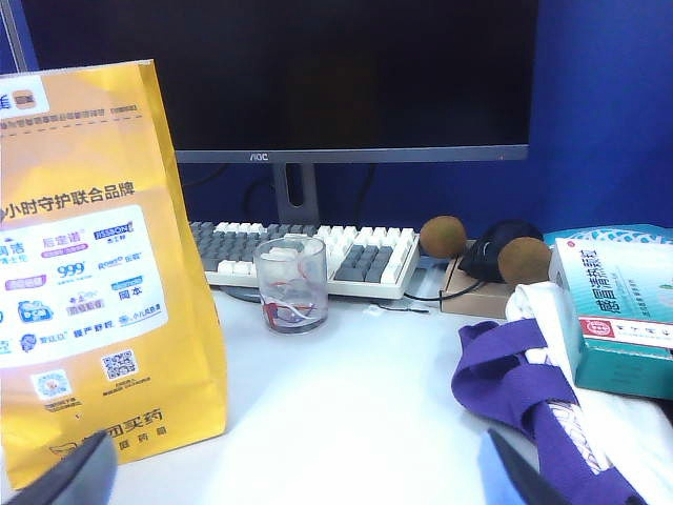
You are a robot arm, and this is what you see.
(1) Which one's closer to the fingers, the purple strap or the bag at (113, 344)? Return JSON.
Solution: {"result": "bag"}
